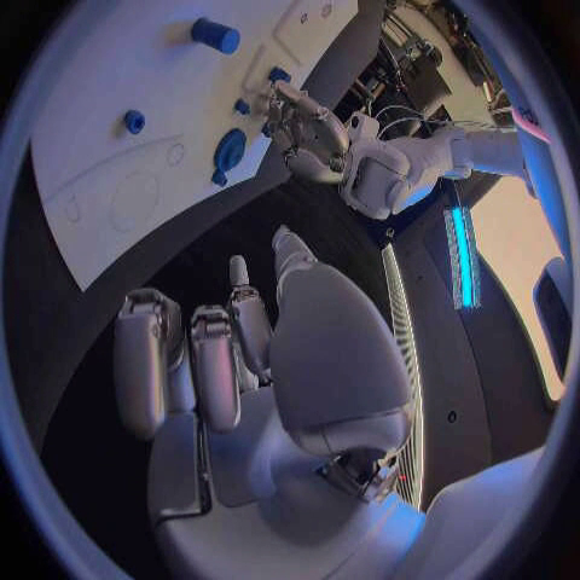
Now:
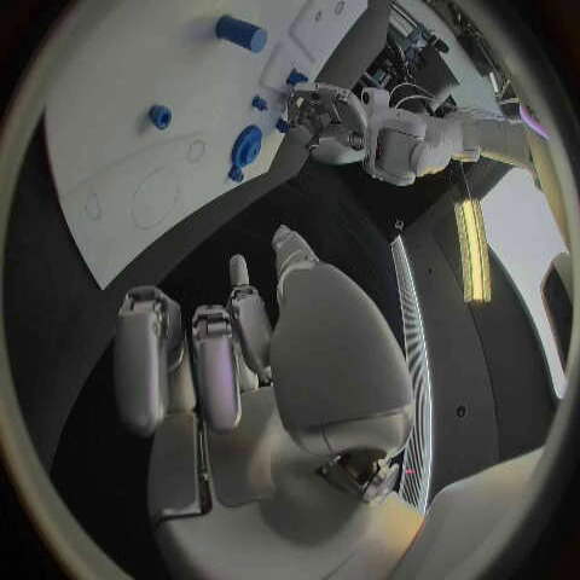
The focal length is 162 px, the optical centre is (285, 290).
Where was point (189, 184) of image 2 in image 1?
[169, 187]
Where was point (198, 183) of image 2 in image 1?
[179, 186]
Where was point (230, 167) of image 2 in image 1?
[213, 171]
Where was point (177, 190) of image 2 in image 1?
[157, 193]
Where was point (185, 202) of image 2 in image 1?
[166, 205]
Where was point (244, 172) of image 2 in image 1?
[228, 176]
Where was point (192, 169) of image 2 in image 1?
[173, 173]
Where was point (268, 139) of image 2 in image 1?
[254, 143]
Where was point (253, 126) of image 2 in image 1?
[236, 129]
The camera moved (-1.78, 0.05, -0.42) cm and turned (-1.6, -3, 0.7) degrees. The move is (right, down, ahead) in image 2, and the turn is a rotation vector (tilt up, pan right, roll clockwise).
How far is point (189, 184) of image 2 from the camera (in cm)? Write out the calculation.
Same point in image 1: (169, 187)
Lens distortion: too large to triangulate
Estimated depth ≈ 17.1 cm
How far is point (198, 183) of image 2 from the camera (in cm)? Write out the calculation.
Same point in image 1: (179, 186)
Lens distortion: too large to triangulate
Estimated depth ≈ 18.6 cm
